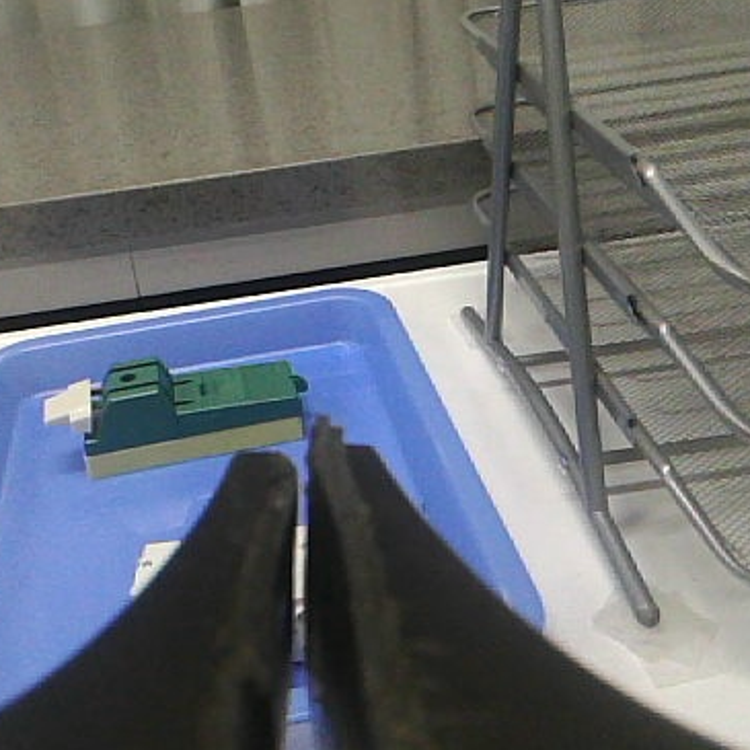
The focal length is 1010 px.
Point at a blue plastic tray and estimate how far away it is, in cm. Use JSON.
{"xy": [9, 594], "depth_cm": 47.4}
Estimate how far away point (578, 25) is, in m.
0.634
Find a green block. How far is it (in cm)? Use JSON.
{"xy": [194, 414], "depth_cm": 54.2}
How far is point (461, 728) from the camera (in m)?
0.065
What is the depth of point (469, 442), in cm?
54.9
